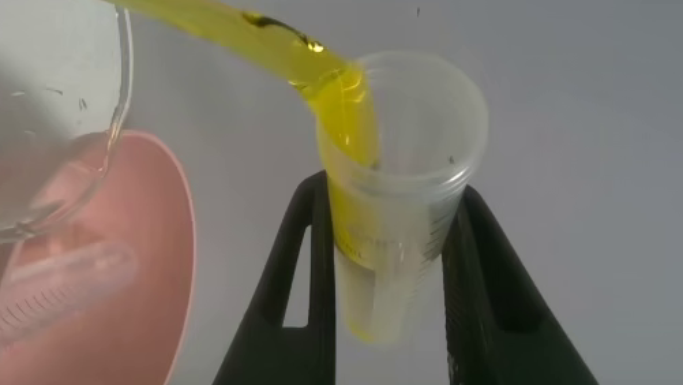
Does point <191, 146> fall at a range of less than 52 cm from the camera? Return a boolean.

True

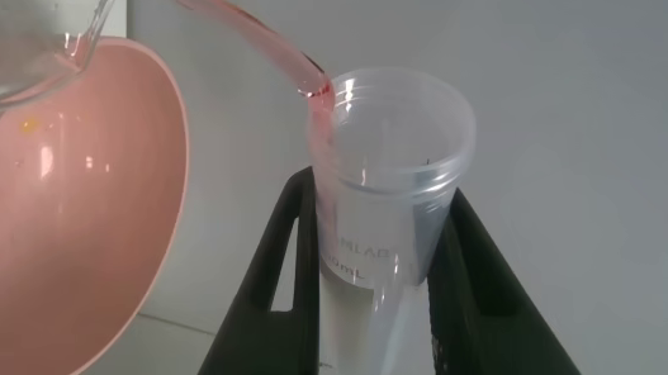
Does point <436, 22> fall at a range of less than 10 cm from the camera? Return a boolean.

False

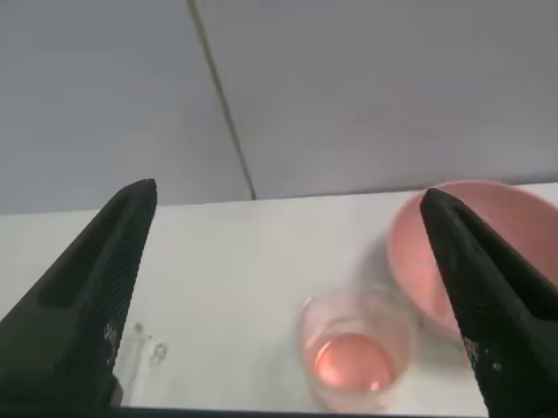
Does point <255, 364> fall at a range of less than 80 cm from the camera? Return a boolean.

True

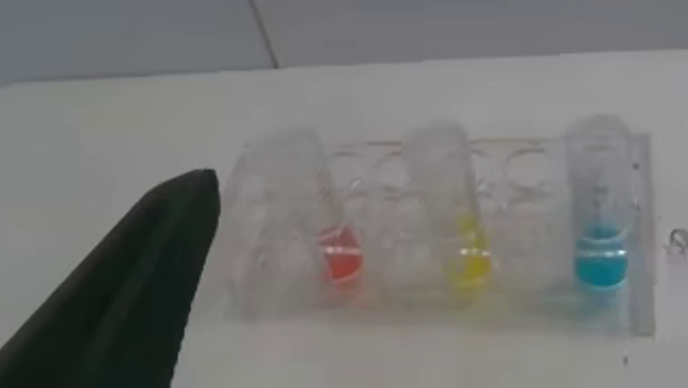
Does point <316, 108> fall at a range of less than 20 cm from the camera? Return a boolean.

False

